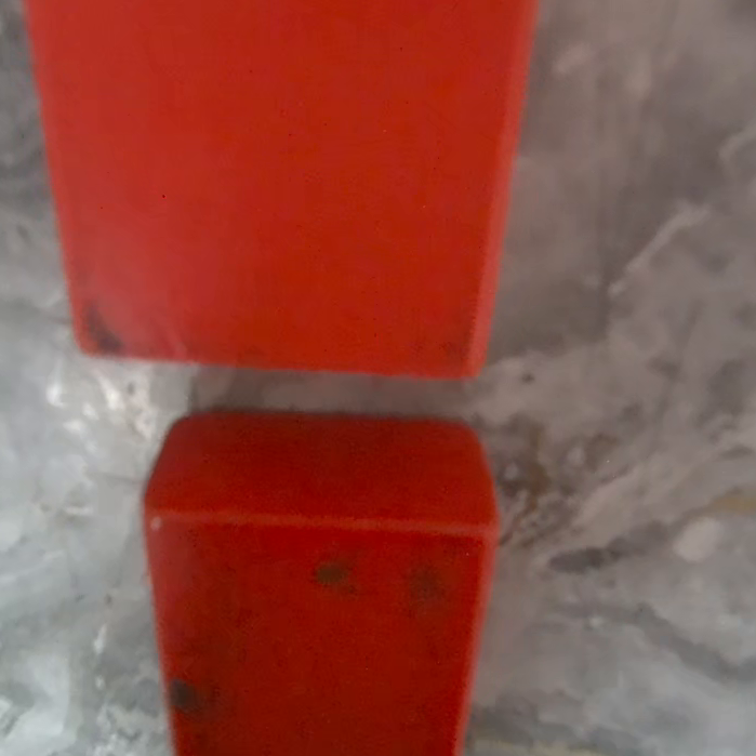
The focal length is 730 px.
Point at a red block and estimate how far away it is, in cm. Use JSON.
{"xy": [325, 526], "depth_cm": 5.9}
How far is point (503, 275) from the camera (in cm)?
6.2
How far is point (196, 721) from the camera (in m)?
0.07
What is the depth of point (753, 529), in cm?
7.3
